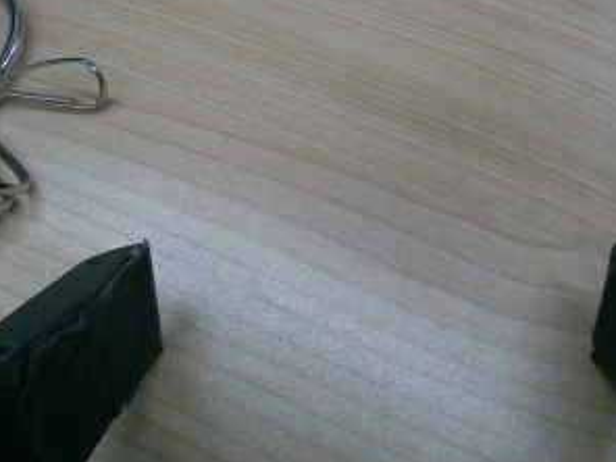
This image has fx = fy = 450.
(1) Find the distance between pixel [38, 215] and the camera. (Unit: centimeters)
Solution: About 11.4 centimeters.
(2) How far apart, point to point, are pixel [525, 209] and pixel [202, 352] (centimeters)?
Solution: About 8.3 centimeters.
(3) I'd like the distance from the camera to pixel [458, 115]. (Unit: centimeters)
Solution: About 12.3 centimeters.
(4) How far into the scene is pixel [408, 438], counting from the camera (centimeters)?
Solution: About 8.8 centimeters.
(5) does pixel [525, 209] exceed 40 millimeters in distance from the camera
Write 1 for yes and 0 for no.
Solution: 1
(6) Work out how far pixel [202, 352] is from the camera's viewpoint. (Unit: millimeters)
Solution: About 97 millimeters.
